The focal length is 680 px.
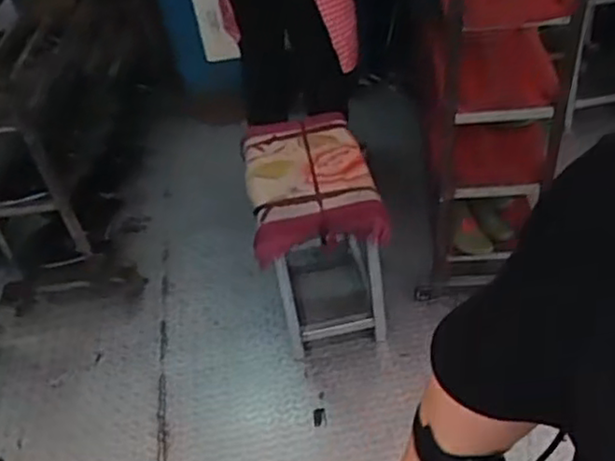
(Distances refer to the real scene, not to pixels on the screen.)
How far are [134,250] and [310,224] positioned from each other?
3.119 ft

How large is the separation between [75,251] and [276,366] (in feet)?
2.278

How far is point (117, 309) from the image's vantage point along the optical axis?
211.6cm

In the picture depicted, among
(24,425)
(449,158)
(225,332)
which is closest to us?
(449,158)

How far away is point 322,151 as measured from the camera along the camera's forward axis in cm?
179.3

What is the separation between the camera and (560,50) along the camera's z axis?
62.62 inches

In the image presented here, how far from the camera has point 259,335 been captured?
202.1 centimetres

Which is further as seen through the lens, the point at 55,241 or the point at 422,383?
the point at 55,241

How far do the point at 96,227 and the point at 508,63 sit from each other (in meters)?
1.543

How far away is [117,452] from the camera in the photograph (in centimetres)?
174.1

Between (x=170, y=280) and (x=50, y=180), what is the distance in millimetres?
536

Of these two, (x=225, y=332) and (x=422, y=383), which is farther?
(x=225, y=332)

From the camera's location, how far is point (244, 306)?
2.145m

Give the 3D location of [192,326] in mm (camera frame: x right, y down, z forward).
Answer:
(-349, 291, 2075)

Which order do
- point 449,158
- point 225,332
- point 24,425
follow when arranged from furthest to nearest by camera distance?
point 225,332 > point 24,425 > point 449,158

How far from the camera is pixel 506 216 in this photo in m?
1.878

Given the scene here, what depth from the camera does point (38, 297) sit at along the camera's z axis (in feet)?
6.973

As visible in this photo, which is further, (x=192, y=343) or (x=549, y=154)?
(x=192, y=343)

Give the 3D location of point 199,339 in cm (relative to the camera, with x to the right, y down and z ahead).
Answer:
(-32.1, 32.3, 202.3)

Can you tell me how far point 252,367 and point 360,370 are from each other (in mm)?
312

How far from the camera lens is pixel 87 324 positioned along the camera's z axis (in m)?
2.079

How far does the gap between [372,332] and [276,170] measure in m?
0.521

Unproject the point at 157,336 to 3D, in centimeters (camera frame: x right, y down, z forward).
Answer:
(-45.2, 31.9, 205.2)
